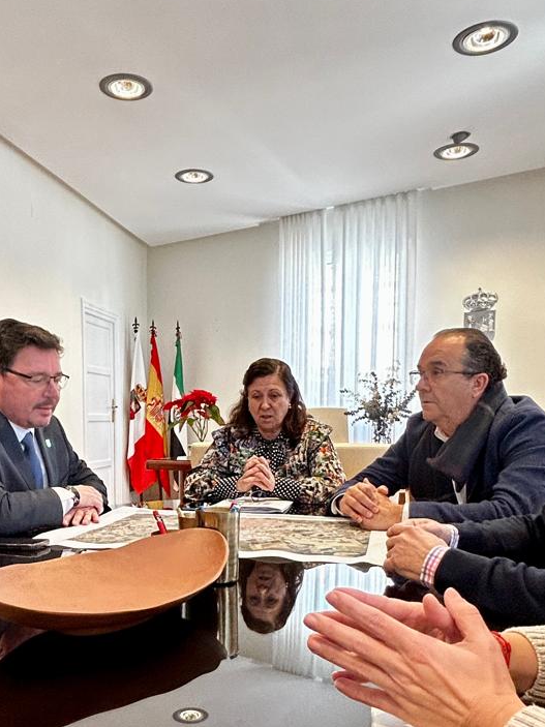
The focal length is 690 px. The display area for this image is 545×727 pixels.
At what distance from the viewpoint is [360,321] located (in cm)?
596

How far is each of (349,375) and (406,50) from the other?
2.80 meters

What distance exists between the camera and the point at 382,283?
19.5 feet

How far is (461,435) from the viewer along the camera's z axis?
2.38 metres

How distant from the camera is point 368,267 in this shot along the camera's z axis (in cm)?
598

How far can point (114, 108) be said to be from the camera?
13.6 feet

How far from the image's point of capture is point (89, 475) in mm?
2705

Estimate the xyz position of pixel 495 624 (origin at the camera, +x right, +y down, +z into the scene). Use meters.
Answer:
(0.35, 0.42, 1.08)

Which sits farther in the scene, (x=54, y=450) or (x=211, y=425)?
(x=211, y=425)

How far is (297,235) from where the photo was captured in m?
6.25

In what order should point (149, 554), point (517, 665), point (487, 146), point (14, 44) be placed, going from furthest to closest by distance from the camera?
point (487, 146) > point (14, 44) > point (149, 554) > point (517, 665)

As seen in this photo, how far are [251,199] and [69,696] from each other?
5446 millimetres

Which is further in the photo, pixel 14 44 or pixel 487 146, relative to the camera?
pixel 487 146

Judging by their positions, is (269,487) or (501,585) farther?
(269,487)

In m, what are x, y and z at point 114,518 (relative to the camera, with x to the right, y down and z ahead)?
(-0.43, 0.43, 1.79)

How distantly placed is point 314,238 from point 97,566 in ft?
18.0

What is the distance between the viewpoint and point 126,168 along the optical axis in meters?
5.02

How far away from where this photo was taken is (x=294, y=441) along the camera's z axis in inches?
121

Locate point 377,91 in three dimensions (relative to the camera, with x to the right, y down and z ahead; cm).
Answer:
(54, -141, 411)

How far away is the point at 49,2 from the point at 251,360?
12.8ft

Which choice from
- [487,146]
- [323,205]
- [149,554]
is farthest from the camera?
[323,205]

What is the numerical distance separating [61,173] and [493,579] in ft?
15.2

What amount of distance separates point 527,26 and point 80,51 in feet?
6.78
